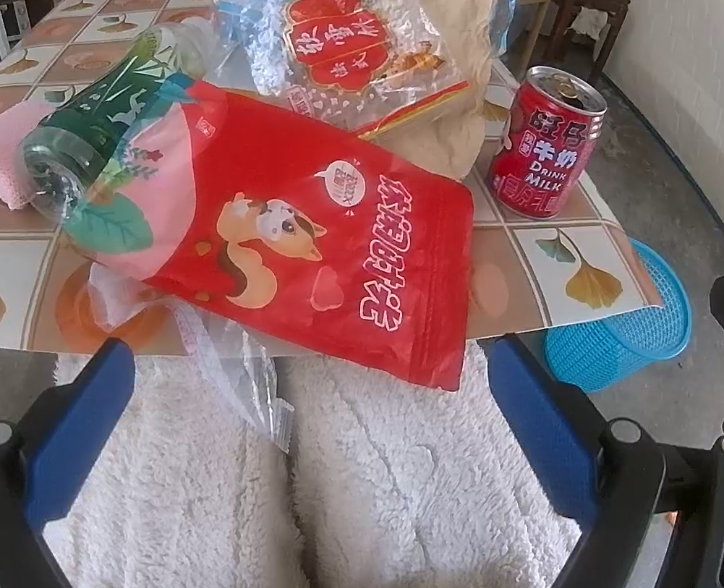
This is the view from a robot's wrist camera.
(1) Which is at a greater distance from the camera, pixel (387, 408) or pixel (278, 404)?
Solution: pixel (387, 408)
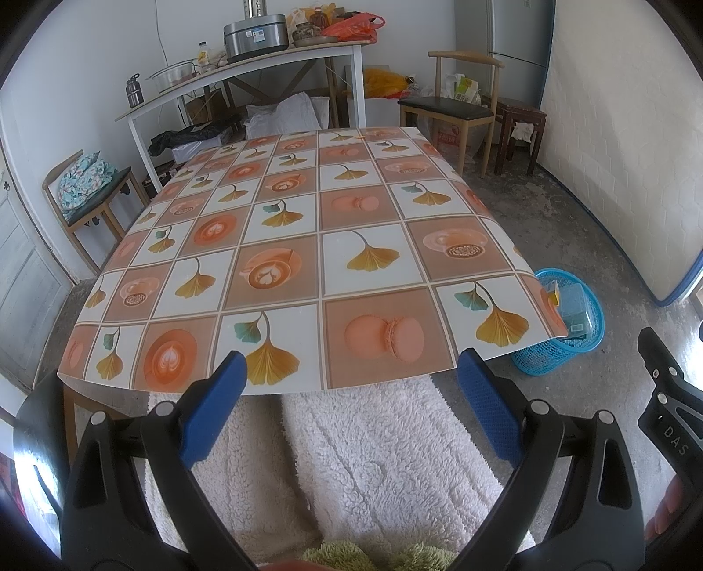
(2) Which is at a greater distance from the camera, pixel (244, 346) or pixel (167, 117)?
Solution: pixel (167, 117)
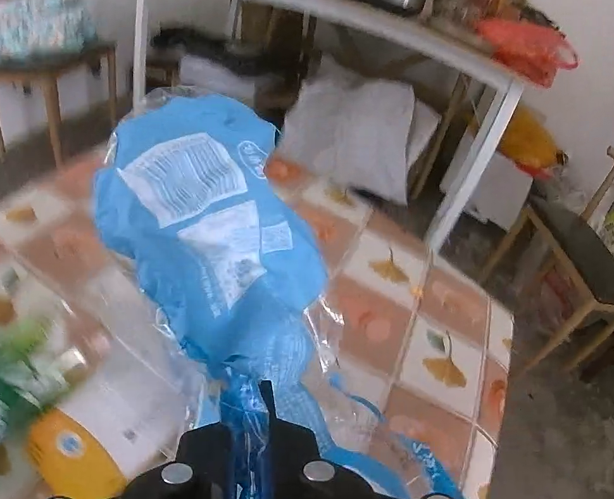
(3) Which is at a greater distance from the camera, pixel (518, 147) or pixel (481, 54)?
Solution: pixel (518, 147)
